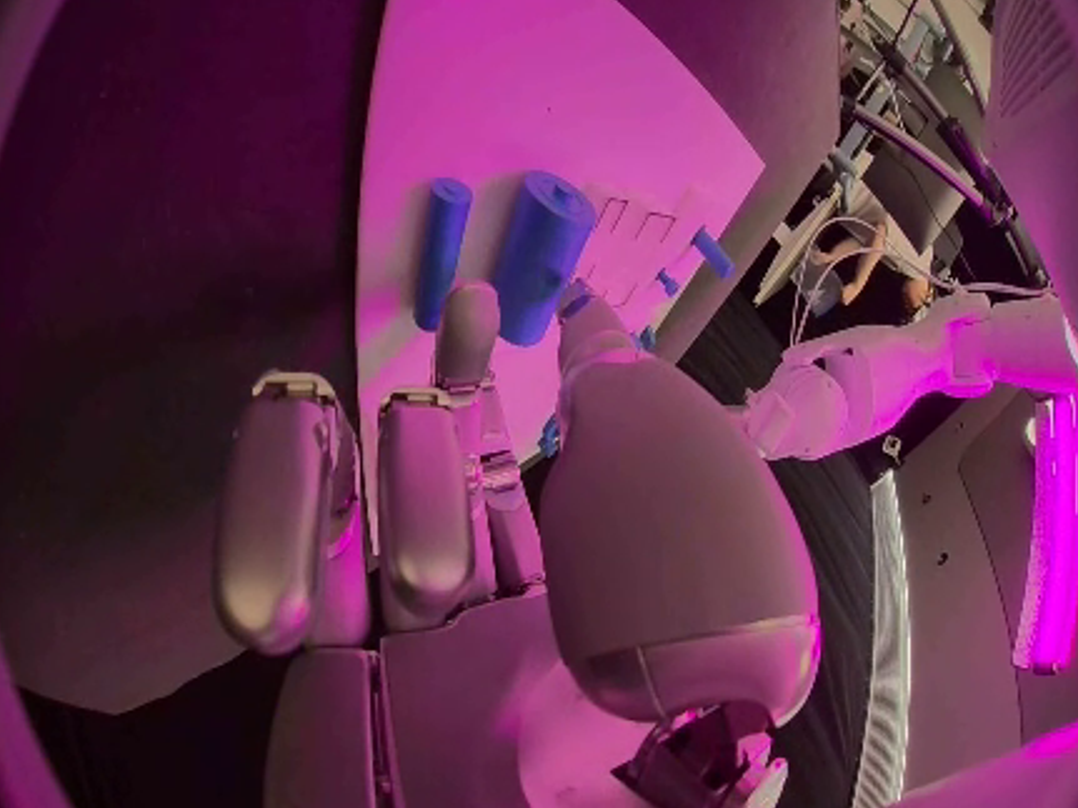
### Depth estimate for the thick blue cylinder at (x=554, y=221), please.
0.116 meters.

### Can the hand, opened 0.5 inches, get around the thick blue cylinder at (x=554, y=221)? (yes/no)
No.

